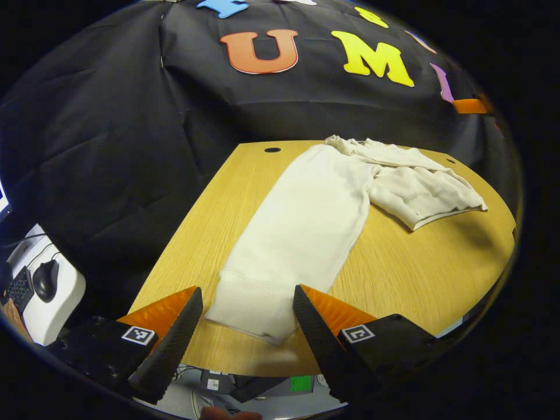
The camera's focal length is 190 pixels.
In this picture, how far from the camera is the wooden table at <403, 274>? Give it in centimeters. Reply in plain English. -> Estimated at 16.0 centimetres.
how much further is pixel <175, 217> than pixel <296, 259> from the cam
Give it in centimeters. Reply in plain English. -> Around 52.0 centimetres, I think.
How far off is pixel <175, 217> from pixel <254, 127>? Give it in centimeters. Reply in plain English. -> It comes to 54.8 centimetres.
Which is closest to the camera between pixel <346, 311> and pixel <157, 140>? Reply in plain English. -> Pixel <346, 311>, it seems.
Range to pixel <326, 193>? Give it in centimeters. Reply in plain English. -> That's 29.3 centimetres.
